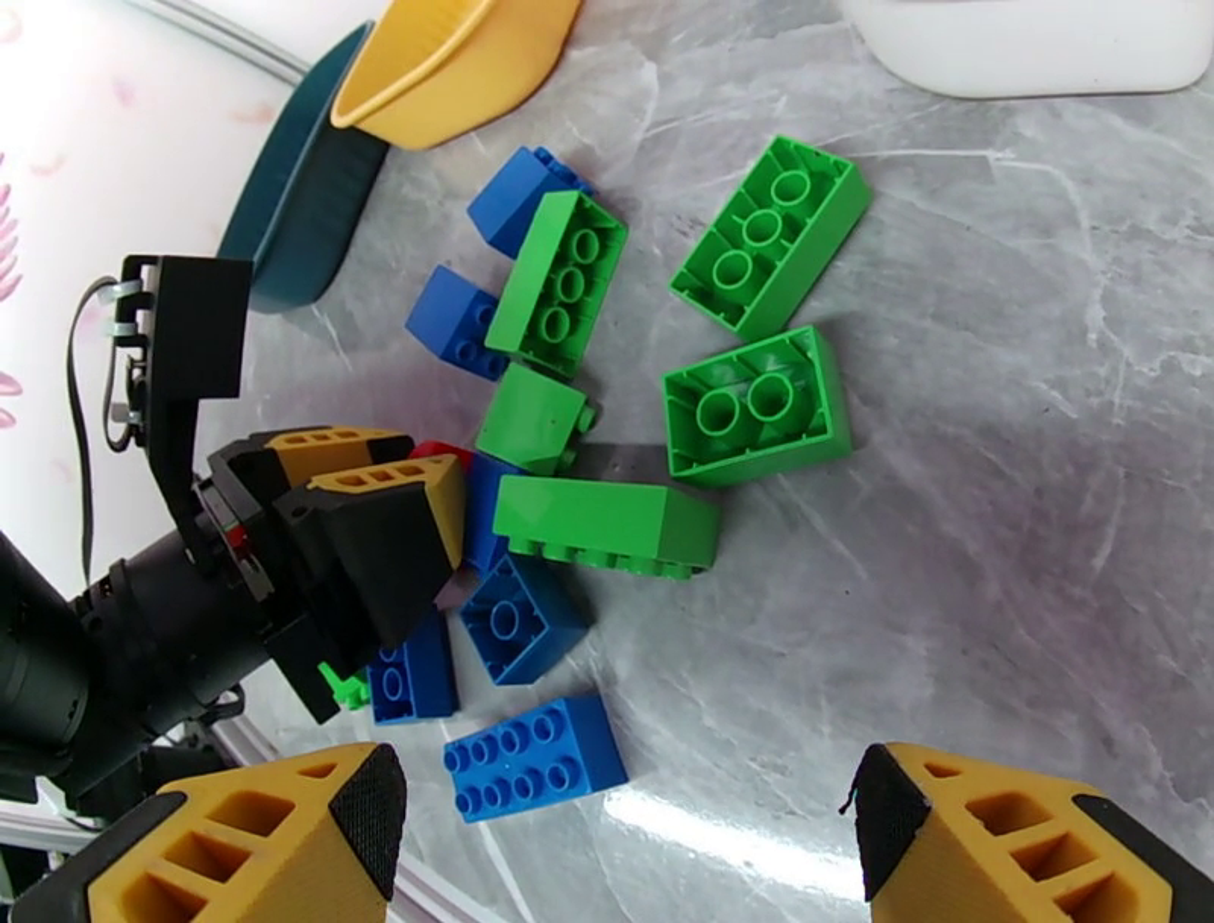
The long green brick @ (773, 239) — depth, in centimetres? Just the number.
17.5
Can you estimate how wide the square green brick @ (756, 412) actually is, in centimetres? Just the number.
3.5
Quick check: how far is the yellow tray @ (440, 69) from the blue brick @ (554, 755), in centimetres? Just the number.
30.7
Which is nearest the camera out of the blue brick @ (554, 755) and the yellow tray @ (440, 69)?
blue brick
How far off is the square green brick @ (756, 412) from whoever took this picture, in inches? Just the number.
6.6
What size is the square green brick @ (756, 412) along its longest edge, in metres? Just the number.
0.050
